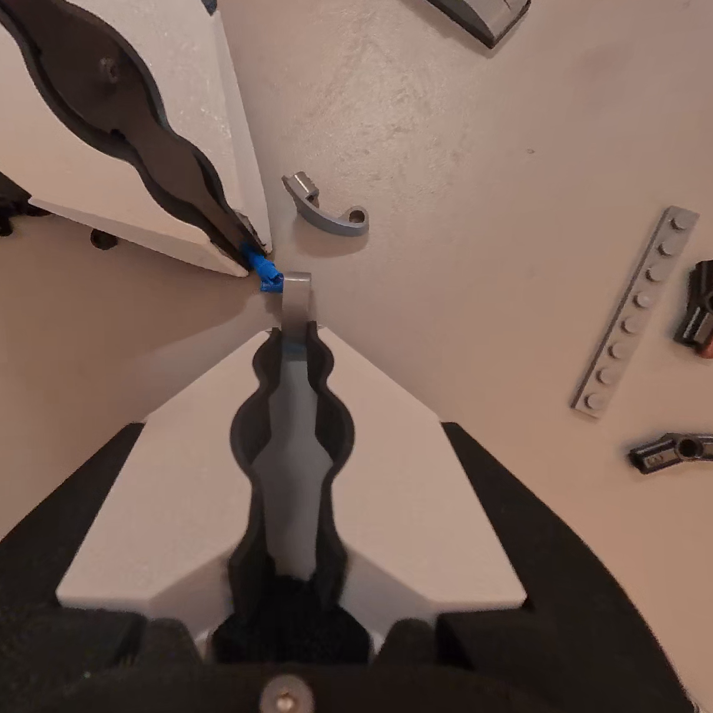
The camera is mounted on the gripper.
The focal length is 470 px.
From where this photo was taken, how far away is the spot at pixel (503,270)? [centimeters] It's roughly 15.6 centimeters from the lens.
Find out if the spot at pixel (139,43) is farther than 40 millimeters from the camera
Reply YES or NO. YES.
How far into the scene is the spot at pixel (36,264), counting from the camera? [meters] I'd say 0.160 meters.
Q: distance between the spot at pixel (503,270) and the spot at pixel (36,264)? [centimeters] approx 16.2 centimeters
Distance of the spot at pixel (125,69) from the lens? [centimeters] Its depth is about 16.5 centimeters.
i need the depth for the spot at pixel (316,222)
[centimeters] I'd estimate 15.4 centimeters.
